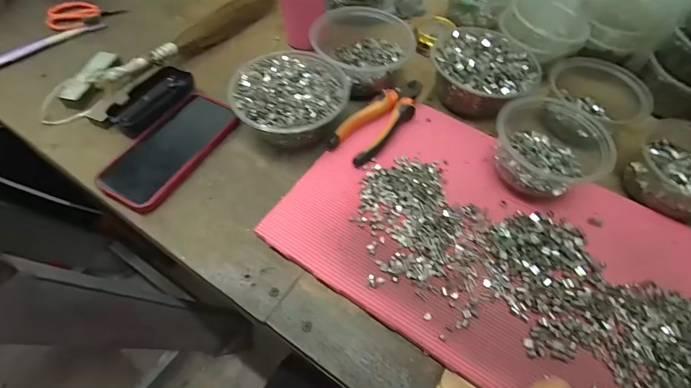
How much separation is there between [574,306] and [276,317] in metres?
0.28

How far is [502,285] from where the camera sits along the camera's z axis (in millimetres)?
328

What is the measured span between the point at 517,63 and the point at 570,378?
36.1 cm

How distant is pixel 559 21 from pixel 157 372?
3.282ft

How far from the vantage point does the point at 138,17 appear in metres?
0.56

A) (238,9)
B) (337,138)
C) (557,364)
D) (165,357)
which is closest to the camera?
(557,364)

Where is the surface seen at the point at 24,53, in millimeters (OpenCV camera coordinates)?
(-465, -204, 502)

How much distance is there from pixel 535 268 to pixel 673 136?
0.29 metres

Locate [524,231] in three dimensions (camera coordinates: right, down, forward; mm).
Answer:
(183, 39, 353)

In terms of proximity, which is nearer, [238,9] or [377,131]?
[377,131]

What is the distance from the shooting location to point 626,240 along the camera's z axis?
387 millimetres

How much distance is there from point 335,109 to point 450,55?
170 mm

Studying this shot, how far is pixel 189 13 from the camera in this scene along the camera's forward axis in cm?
57.4

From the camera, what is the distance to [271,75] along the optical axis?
15.52 inches

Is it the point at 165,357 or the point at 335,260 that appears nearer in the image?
the point at 335,260

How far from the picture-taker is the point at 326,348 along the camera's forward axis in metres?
0.31

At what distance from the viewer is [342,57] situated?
516 mm

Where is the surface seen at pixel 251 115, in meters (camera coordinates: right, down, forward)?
(-0.103, -0.086, 0.381)

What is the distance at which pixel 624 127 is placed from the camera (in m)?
0.43

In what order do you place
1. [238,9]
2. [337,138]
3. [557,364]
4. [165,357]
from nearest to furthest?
[557,364] → [337,138] → [238,9] → [165,357]

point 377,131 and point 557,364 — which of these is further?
point 377,131

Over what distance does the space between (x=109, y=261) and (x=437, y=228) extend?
95.7 cm

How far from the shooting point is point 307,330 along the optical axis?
31.7 centimetres
